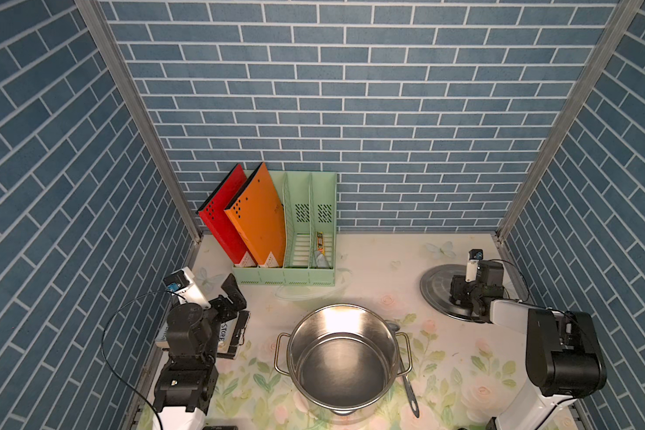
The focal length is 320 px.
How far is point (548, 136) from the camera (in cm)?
96.5
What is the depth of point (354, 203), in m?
1.160
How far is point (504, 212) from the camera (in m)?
1.205
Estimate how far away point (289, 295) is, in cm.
105.7
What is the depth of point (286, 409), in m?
0.828
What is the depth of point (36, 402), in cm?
59.7
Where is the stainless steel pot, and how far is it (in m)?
(343, 359), 0.926 m
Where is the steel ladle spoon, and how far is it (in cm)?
(412, 400), 84.0 cm
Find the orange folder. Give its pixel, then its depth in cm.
(257, 209), 91.7 cm
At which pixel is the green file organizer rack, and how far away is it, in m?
(310, 242), 1.161 m
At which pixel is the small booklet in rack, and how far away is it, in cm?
(322, 261), 111.9 cm
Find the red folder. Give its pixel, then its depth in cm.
(213, 216), 88.8 cm
